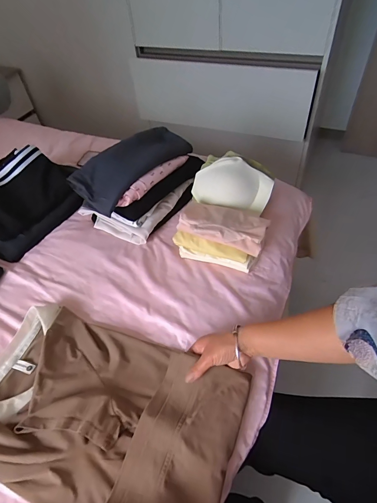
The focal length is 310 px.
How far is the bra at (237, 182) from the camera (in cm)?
77.3
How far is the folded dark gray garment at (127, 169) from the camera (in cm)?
78.2
